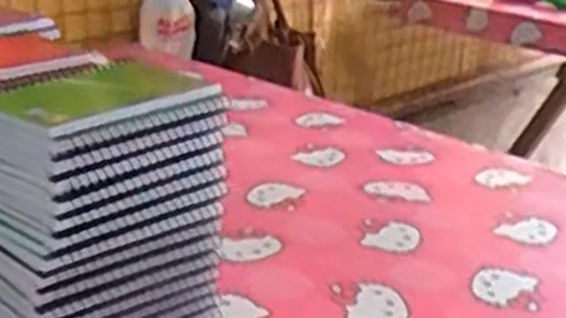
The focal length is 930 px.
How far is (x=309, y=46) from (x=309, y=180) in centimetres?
85.6

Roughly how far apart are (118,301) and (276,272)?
0.405 metres

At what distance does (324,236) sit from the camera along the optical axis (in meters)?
1.048

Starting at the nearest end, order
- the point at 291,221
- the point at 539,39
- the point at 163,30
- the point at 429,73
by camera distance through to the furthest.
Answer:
the point at 291,221 < the point at 163,30 < the point at 539,39 < the point at 429,73

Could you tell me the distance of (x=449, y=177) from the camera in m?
1.224

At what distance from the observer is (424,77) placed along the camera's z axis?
8.995ft

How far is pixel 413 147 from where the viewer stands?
130.5 cm

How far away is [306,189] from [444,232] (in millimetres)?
196

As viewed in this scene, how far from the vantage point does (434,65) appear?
2747 mm

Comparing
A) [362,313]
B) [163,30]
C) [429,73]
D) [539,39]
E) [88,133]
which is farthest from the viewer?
[429,73]

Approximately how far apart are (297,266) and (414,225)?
188 millimetres

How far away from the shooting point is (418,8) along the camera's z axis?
2.409m

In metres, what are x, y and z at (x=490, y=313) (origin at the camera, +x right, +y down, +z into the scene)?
(0.201, 0.150, 0.902)

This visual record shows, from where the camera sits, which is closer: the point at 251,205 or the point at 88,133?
the point at 88,133

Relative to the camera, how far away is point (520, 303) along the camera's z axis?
0.919 meters

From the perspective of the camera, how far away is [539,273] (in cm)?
98.9

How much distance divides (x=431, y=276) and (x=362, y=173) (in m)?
0.295

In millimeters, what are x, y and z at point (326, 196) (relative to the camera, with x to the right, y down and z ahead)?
(54, 47, 1156)

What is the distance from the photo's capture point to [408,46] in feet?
8.534

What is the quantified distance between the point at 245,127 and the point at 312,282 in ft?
1.673

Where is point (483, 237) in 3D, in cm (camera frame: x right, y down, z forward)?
(23.0, 9.1, 106.8)

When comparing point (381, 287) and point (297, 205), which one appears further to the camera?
point (297, 205)

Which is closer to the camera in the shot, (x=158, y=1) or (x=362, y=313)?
(x=362, y=313)
